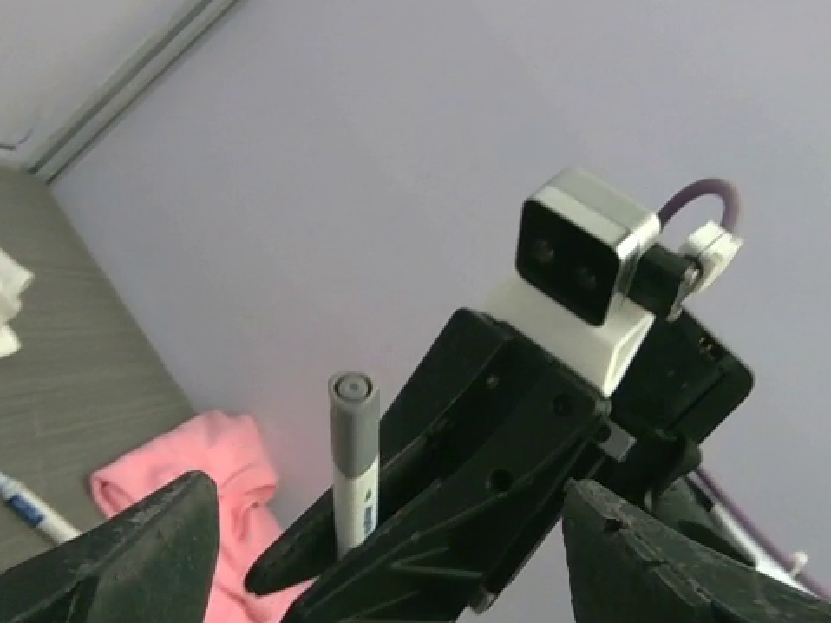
### left/right distance from the fingertips to the grey cap at pixel [353, 389]
0.3 inches to the left

### Looking down the gripper's axis, how far ahead of the tips is the grey cap at pixel [353, 389]?
1.3 inches

